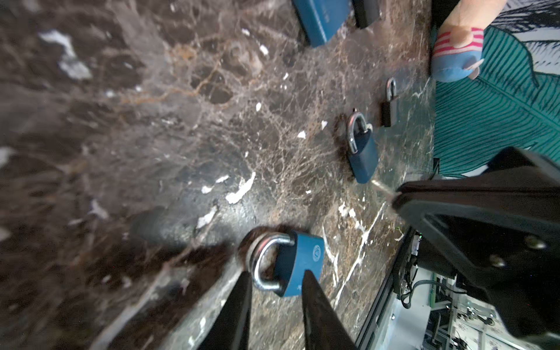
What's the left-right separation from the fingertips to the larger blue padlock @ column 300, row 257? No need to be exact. Right: 2 cm.
